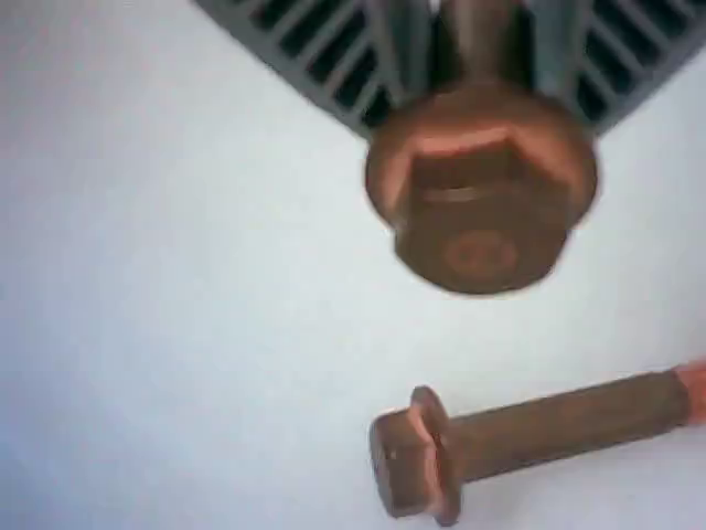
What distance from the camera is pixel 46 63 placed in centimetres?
16.2

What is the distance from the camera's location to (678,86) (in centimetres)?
16.6

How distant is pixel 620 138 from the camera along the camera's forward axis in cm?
17.4

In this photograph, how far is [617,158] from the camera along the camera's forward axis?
17.7cm

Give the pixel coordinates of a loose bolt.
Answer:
(519, 447)

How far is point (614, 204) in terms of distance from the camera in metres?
0.185

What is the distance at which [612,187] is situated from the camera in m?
0.182

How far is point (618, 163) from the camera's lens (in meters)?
0.178

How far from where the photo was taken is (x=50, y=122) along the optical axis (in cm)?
17.1
